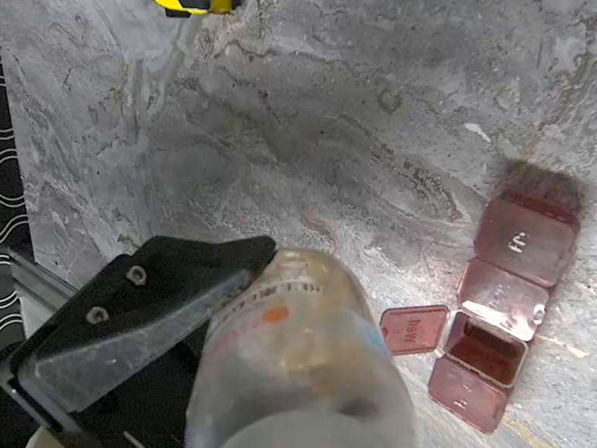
[request] Identify whichever of the spot at (365, 209) and the spot at (578, 394) lies farther from the camera.
[reply] spot at (365, 209)
[request] Do you think the spot at (93, 316) or the spot at (286, 54) is closer to the camera?
[reply] spot at (93, 316)
[request] What distance separates the spot at (489, 153) from the camera in m? Digits only.
[reply] 0.25
[request] If I'm looking through this camera, how far away is the spot at (32, 369) in m? Digits only.
[reply] 0.15
[request] Looking at this photo, what's the depth of the spot at (537, 31) in m? Digits only.
[reply] 0.23
[request] how far is it the spot at (578, 394) to the spot at (286, 54)
[m] Digits only.
[reply] 0.24
